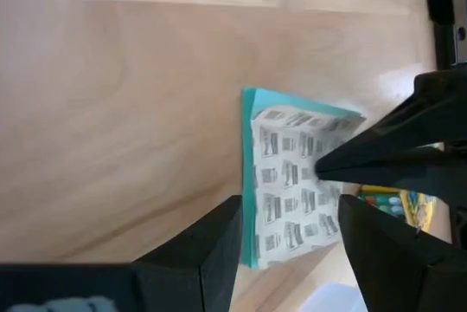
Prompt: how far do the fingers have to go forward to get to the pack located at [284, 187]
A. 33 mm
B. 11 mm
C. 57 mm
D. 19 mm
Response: A

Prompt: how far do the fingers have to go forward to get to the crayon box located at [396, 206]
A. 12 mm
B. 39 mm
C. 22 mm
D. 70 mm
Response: D

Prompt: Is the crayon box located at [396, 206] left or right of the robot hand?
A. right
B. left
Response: A

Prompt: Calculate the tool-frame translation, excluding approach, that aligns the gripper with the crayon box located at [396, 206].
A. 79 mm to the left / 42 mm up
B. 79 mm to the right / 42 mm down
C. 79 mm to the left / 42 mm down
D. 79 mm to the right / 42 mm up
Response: B

